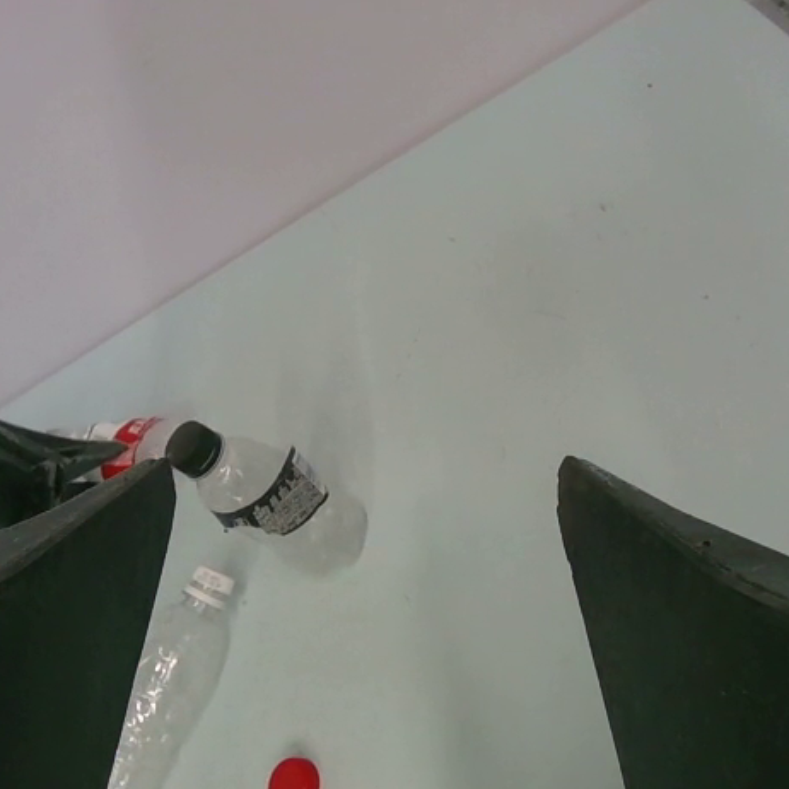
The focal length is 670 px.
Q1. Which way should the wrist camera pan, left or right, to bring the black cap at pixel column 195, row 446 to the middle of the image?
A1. Left.

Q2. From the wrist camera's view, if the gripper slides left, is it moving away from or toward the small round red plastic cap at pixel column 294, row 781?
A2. Toward.

